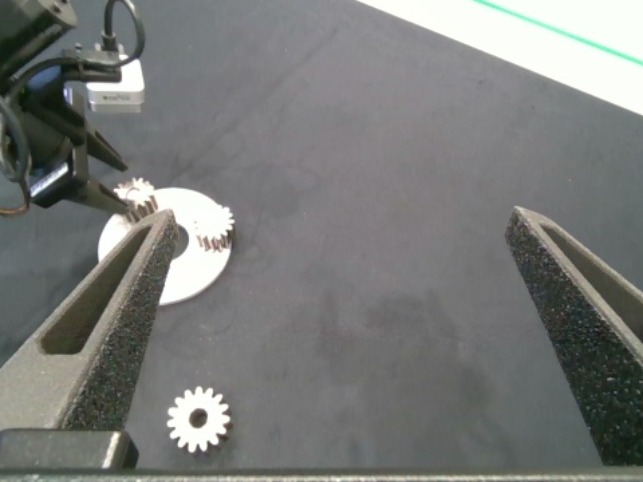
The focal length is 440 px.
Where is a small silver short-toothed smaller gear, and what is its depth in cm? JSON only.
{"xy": [198, 421], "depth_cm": 37.0}
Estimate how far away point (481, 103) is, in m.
0.594
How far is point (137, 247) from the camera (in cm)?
10.8
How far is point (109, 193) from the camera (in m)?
0.418
